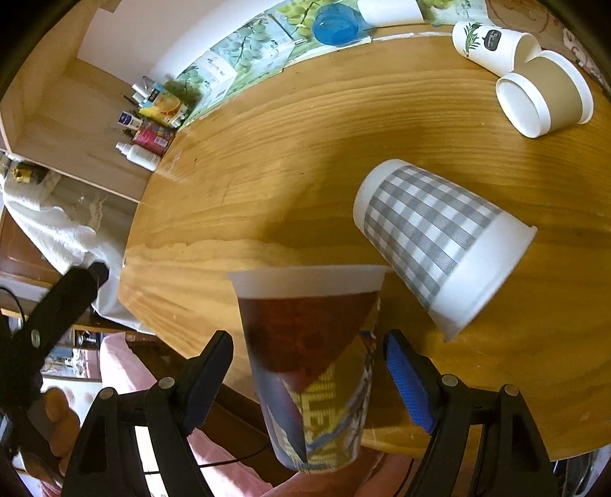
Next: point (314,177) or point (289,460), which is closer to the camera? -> point (289,460)
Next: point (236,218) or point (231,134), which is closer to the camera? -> point (236,218)
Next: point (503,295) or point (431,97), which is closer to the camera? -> point (503,295)
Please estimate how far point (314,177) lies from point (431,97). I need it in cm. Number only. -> 14.7
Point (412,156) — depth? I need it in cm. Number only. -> 16.5
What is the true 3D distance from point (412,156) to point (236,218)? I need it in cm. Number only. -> 18.8
